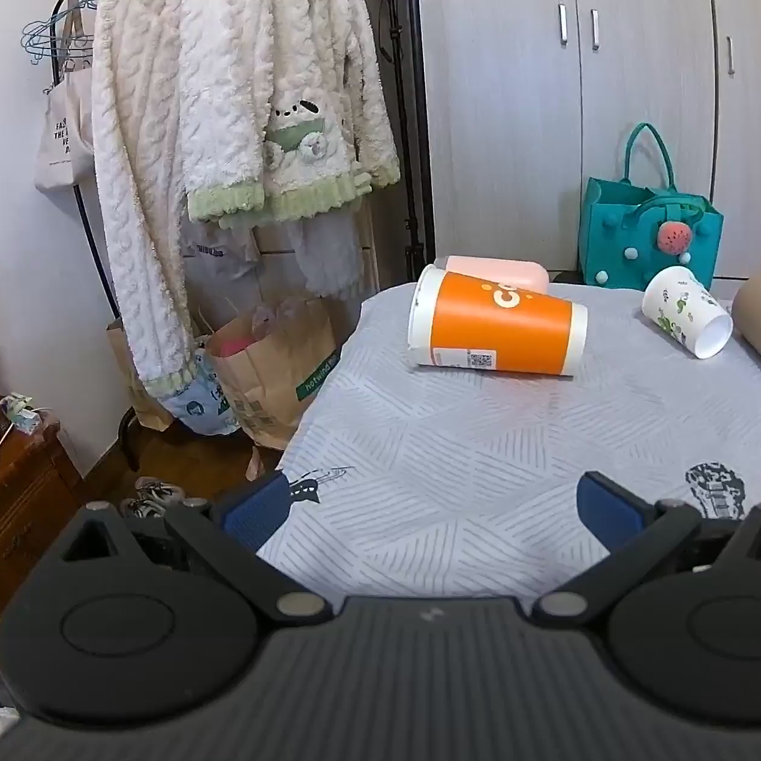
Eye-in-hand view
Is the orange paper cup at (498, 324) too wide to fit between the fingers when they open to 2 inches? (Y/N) Y
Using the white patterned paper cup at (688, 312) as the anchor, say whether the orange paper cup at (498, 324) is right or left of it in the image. left
